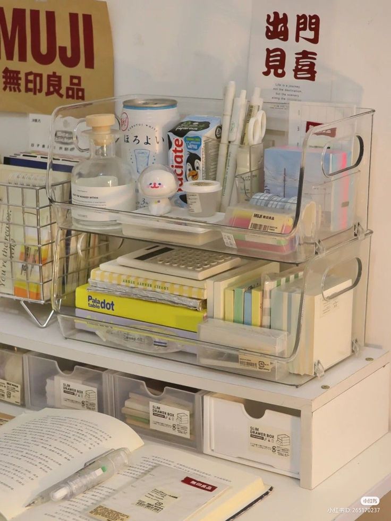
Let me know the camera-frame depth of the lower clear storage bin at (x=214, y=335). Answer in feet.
4.0 ft
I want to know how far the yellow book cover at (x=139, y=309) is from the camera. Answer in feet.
4.2 ft
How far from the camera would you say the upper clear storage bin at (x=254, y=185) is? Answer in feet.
4.1 ft
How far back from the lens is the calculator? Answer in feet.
4.2 ft
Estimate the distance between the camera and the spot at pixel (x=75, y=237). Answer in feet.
4.5 ft
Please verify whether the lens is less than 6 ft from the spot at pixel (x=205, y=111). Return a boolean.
true
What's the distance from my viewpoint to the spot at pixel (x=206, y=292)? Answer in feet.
4.0 ft
